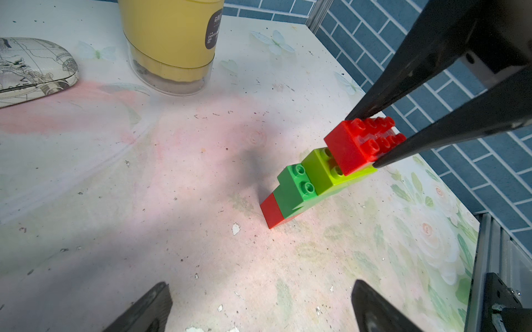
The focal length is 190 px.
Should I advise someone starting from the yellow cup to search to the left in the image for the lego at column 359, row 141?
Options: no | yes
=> no
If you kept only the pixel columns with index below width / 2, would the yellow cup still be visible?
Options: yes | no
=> yes
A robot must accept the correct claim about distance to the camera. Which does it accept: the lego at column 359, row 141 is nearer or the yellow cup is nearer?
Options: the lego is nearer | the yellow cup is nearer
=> the lego is nearer
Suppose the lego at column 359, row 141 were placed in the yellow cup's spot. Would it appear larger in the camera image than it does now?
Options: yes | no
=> no
